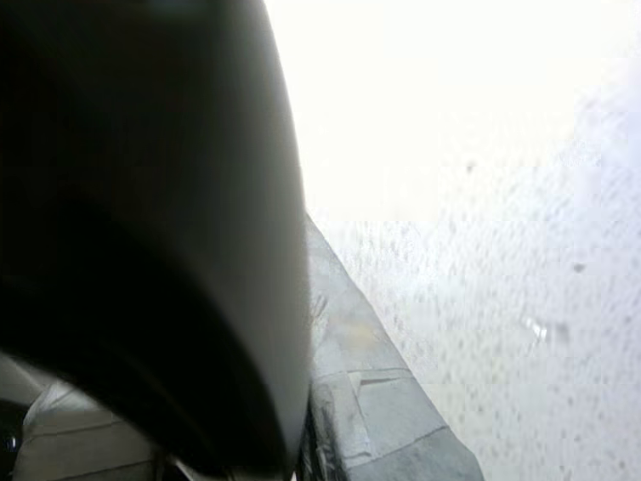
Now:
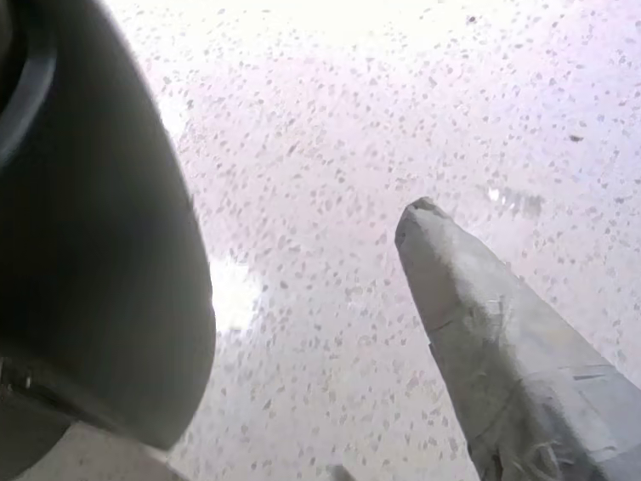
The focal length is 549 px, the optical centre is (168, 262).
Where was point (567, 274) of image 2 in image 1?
[604, 391]
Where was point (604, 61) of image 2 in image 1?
[583, 197]
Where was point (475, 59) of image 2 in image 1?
[482, 203]
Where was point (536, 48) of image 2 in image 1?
[527, 189]
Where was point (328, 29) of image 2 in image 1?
[354, 185]
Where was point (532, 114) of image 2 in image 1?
[539, 249]
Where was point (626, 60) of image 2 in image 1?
[598, 195]
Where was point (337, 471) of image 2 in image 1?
out of view
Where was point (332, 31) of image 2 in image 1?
[358, 187]
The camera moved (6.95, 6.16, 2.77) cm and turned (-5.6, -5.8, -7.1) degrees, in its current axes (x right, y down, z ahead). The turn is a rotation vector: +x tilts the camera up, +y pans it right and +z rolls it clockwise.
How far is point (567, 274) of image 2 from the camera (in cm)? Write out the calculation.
In image 1: (604, 391)
Lens distortion: small
With the camera's turn undone = (604, 391) rotated by (5.6, 5.8, 7.1) degrees = (672, 404)
Disparity in y = 404 - 274 = 130 px
Pixels from centre = 404 - 262 = 142 px
Depth = (focal length · move down - pixels from centre · move ahead) / disparity = (549 · 6.16 - 142 · 2.77) / 130 = (3381.84 - 393.34) / 130 = 2988.5 / 130 = 23.0 cm
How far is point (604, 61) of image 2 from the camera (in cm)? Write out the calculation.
In image 1: (583, 197)
Lens distortion: small
With the camera's turn undone = (583, 197) rotated by (5.6, 5.8, 7.1) degrees = (693, 195)
Disparity in y = 195 - 61 = 134 px
Pixels from centre = 195 - 262 = -67 px
Depth = (focal length · move down - pixels from centre · move ahead) / disparity = (549 · 6.16 - (-67) · 2.77) / 134 = (3381.84 - (-185.59)) / 134 = 3567.43 / 134 = 26.6 cm
